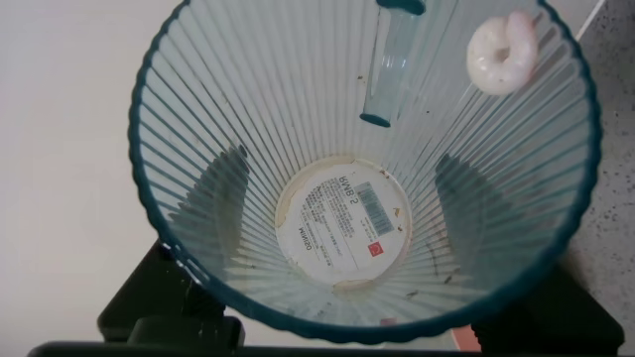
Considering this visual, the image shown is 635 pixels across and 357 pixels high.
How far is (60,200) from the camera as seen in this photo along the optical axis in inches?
14.35

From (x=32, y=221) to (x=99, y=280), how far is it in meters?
0.101

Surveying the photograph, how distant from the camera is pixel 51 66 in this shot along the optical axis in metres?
0.340

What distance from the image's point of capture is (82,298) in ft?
1.254

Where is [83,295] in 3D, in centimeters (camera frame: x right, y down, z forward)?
(-27.4, 14.2, 38.2)

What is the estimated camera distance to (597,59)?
257 millimetres

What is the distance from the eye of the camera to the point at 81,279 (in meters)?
0.379

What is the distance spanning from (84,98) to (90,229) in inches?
5.89

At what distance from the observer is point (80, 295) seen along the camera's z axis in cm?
38.2

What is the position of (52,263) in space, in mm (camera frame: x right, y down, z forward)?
(-307, 102, 375)

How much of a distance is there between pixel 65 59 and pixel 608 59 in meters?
0.504

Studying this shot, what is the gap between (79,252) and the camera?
1.230ft

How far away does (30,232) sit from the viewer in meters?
0.369

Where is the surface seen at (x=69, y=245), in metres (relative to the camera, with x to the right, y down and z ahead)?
(-0.284, 0.080, 0.373)

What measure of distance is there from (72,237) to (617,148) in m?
0.536

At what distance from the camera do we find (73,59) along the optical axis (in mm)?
340
